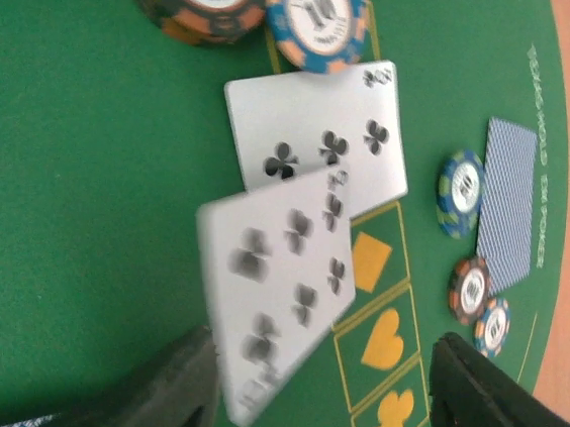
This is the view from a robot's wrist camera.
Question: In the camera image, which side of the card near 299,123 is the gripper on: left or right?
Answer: right

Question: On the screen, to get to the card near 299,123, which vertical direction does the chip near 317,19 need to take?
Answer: down

